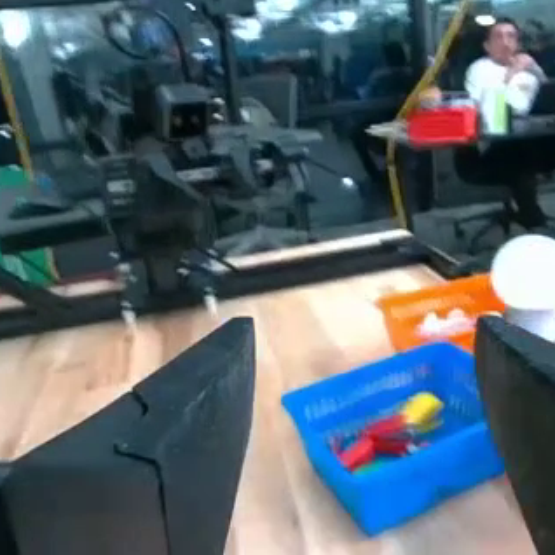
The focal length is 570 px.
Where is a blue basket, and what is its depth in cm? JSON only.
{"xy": [384, 494], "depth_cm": 34.8}
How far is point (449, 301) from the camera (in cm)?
59.6
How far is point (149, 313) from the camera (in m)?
0.753
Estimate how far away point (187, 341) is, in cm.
66.2
